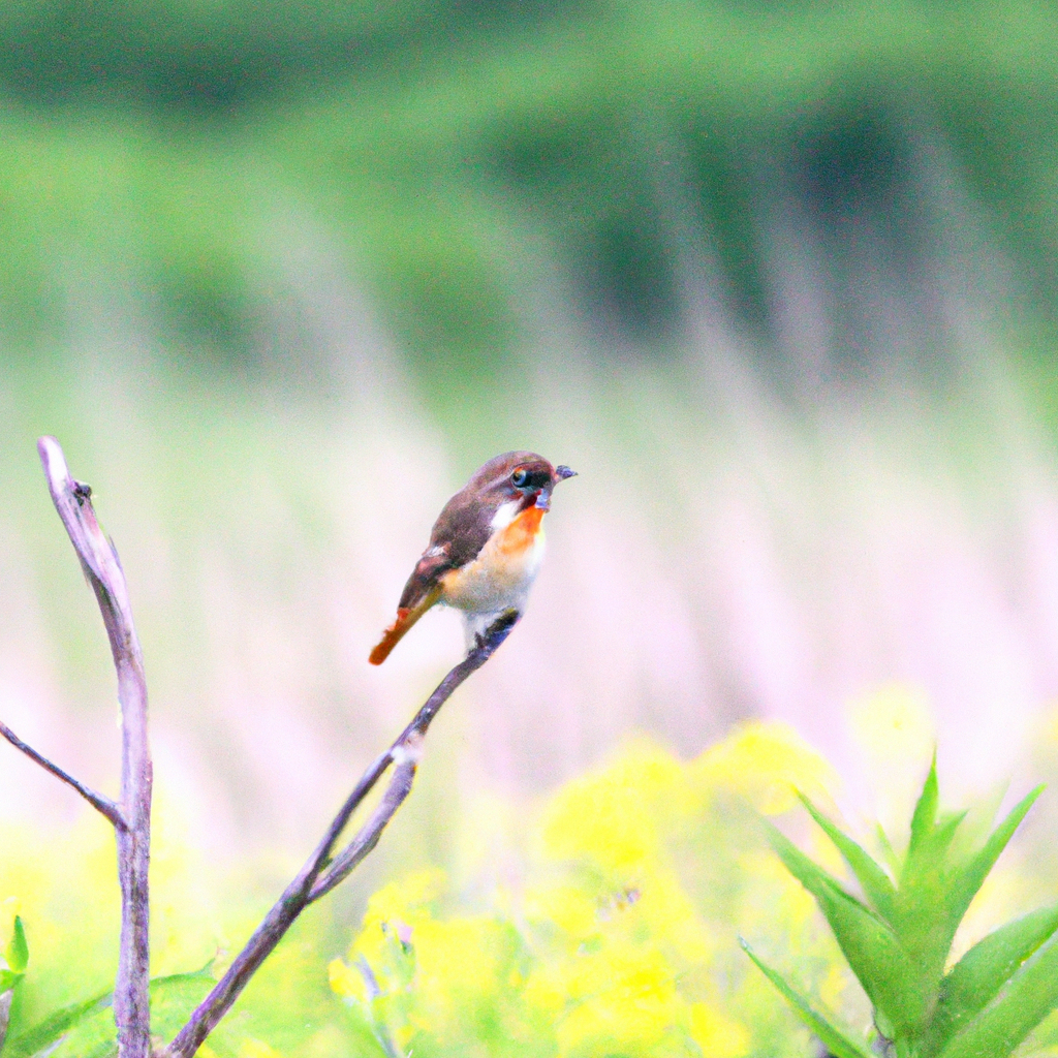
Q: Give the range difference of the surface at (93, 853) relative to the green leaf at (865, 942). No need to be exact.
A: 0.19 m.
Q: what is distance of the small perched bird at (481, 547) to the camera
No need to be exact.
A: 0.76 m.
Q: Which has the lower depth value, the surface at (507, 467) or the surface at (736, 763)?
A: The surface at (507, 467).
Q: Depth to the surface at (623, 895), please. No need to be exact.
A: 0.85 m.
Q: Give the 3D distance separating the surface at (736, 763) and the small perched bird at (481, 547). No need to be exact.
A: 0.22 m.
